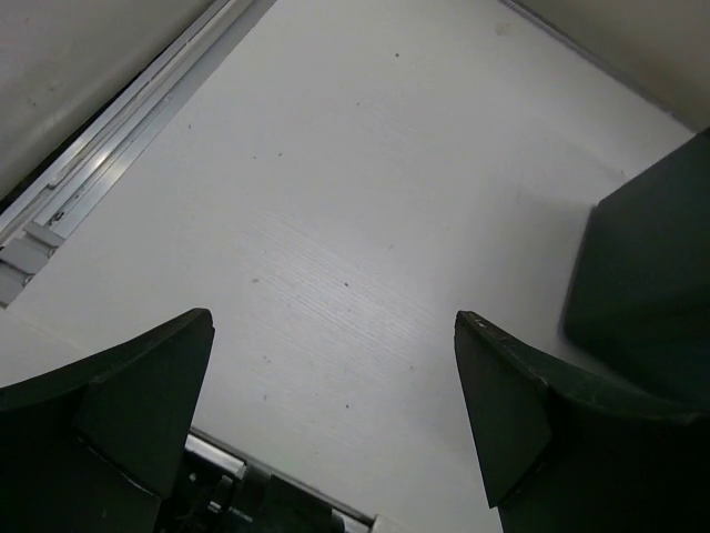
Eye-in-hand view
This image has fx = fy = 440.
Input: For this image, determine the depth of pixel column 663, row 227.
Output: Approx. 403 mm
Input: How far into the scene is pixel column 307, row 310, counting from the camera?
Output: Approx. 406 mm
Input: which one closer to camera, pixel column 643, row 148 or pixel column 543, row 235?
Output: Pixel column 543, row 235
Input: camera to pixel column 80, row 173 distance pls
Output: Approx. 399 mm
